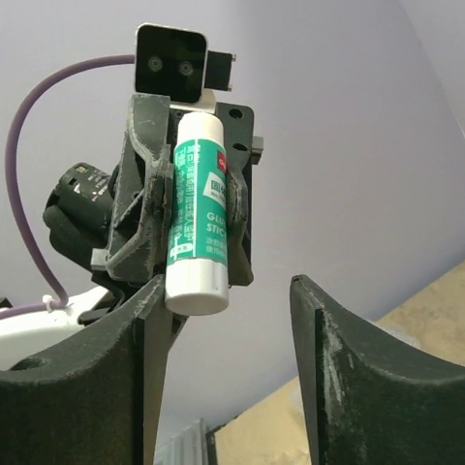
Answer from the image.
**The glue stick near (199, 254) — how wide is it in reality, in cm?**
1.7 cm

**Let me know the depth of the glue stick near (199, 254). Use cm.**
12.6 cm

